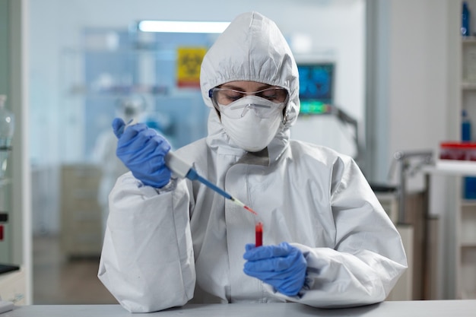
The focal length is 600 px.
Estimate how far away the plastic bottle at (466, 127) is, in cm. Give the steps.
Edges: (465, 110), (465, 141)
Real size ~ 19.4 cm
Size in pixels = 141 - 110 = 31 px
Depth = focal length * real size / size in pixels = 600 * 19.4 / 31 = 375.5 cm
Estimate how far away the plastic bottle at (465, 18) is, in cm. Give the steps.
Edges: (466, 1), (465, 36)
Real size ~ 21.3 cm
Size in pixels = sqrt((466 - 465)**2 + (36 - 1)**2) = 35 px
Depth = focal length * real size / size in pixels = 600 * 21.3 / 35 = 365.1 cm
